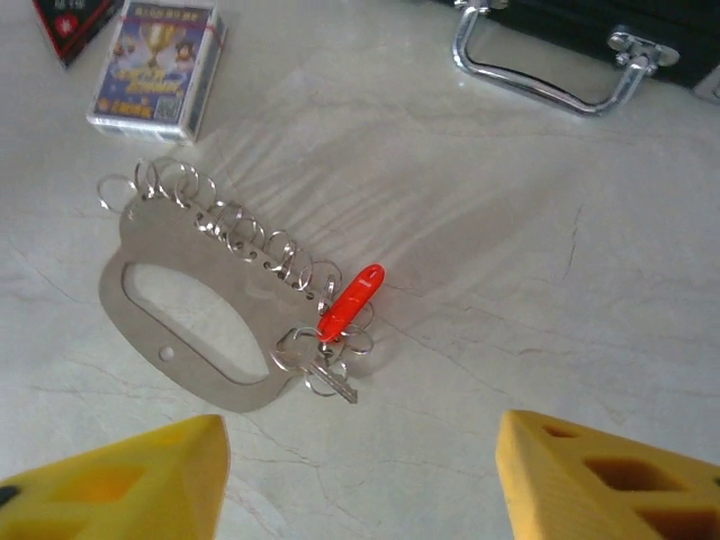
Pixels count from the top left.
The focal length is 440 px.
Looking at this photo, what's the depth of pixel (546, 474)?
71 millimeters.
distance from camera to pixel (511, 24)?
264 millimeters.
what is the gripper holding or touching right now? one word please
nothing
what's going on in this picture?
a flat metal key holder with lots of rings, a key and a red tag lies on a pale marbled surface, near a small colourful box and a black case with a shiny handle, with yellow gripper fingers at the bottom.
depth of the metal handle at (531, 83)
257 millimeters.
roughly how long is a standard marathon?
about 42 kilometres
Checking: how far is the red tag at (350, 302) from the metal handle at (531, 83)?
168 millimeters.
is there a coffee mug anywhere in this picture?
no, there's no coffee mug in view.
